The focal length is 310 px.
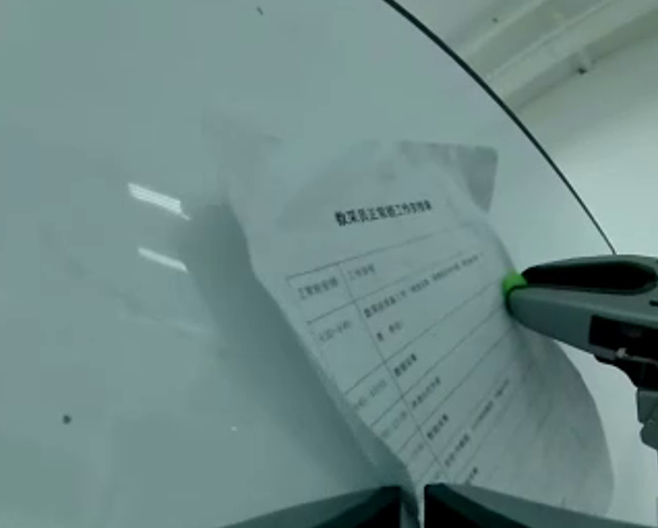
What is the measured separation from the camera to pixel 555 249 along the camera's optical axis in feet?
0.979

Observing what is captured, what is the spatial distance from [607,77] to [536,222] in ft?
7.397

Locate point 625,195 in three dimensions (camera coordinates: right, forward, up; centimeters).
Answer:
(128.3, 103.0, 39.0)

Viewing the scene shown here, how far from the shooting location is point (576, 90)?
5.336 ft

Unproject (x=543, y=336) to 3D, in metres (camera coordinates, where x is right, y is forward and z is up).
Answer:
(0.161, 0.196, -0.050)

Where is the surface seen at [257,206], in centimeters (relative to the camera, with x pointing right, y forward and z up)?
(-2.9, 13.1, 2.4)

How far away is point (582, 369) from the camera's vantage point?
0.222 meters

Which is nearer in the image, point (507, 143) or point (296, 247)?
point (296, 247)

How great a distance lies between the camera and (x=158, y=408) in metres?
0.083

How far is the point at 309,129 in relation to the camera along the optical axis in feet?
0.557

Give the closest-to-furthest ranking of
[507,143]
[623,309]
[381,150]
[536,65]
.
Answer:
1. [623,309]
2. [381,150]
3. [507,143]
4. [536,65]

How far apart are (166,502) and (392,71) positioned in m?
0.320

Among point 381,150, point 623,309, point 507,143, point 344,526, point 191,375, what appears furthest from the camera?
point 507,143

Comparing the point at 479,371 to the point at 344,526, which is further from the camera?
the point at 479,371

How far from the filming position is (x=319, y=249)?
0.441 feet

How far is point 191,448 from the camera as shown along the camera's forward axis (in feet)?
0.267

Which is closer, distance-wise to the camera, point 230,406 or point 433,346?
point 230,406

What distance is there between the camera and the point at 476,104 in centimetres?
36.0

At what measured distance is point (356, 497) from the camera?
0.078m

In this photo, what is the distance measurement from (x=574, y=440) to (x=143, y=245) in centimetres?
28.2

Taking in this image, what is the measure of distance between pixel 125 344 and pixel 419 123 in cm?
24.1

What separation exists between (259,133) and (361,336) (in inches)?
4.15
